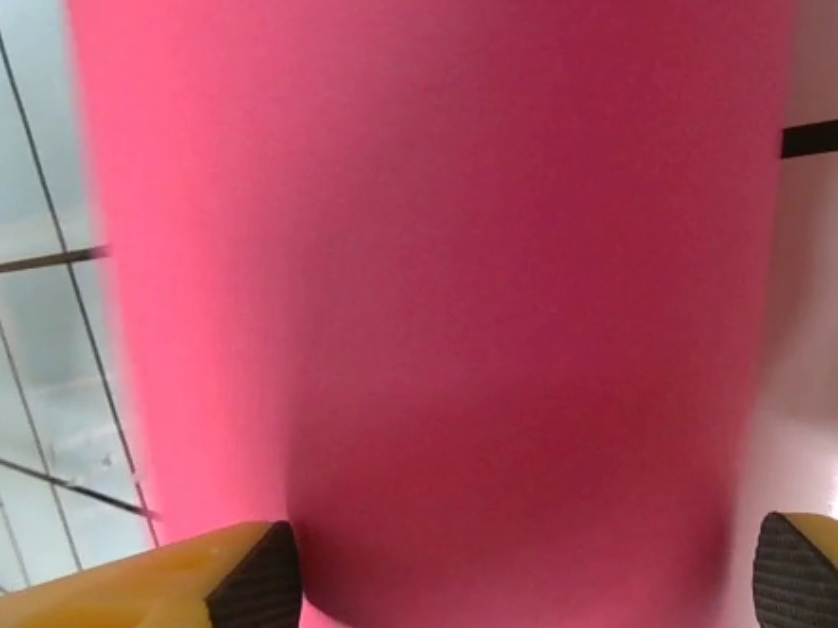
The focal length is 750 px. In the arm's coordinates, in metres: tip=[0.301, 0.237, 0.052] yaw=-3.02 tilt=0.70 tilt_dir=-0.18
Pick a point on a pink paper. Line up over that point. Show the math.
Pink paper: pixel (432, 82)
Where the gripper would land: (535, 549)
Offset right in the image ≈ -0.012 m
Offset up in the image ≈ 0.057 m
Image right, in the arm's axes = (cos(yaw), sin(yaw)) = (cos(-3.02), sin(-3.02)) = (-0.993, -0.121)
Image up, in the arm's axes = (-sin(yaw), cos(yaw)) = (0.121, -0.993)
Move = offset right · image right + offset up · image up = -0.012 · (-0.993, -0.121) + 0.057 · (0.121, -0.993) = (0.019, -0.055) m
Target = tip + move = (0.301, 0.237) + (0.019, -0.055) = (0.320, 0.182) m
Distance to move = √(0.019² + (-0.055)²) = 0.058 m
Lined up to begin with (within 0.02 m)? 0.058 ≥ 0.02, so no
